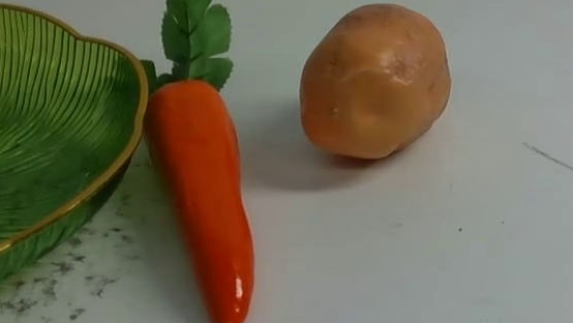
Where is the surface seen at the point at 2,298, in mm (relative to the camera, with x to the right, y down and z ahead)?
(-107, 53, 373)

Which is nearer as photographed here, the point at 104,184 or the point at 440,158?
the point at 104,184

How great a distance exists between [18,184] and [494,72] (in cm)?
25.7

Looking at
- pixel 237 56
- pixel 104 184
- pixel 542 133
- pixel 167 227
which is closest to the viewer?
pixel 104 184

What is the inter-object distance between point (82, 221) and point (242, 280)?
0.067 m

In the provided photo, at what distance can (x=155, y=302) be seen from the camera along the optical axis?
366mm

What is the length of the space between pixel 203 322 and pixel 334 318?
4.9 cm

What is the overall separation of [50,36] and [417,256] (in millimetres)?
224

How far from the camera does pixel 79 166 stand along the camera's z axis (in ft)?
1.443

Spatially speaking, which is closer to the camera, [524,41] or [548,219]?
[548,219]

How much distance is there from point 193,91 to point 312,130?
0.056 m

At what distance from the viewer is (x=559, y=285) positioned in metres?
0.362

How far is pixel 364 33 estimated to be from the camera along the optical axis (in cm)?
42.3

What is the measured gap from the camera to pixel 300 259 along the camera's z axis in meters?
0.385

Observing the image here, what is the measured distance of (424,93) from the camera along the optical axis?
0.425 m

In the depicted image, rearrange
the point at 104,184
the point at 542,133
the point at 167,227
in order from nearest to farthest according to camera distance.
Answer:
the point at 104,184
the point at 167,227
the point at 542,133

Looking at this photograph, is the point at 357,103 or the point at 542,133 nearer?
the point at 357,103

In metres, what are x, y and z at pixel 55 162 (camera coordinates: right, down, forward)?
(-0.105, 0.001, 0.449)

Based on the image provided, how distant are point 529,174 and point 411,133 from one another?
2.35 inches

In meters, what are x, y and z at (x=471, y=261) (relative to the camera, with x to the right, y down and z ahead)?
(0.075, 0.041, 0.378)

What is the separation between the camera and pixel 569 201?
0.412 metres

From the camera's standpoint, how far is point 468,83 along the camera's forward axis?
51.1cm

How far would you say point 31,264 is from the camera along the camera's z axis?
390mm
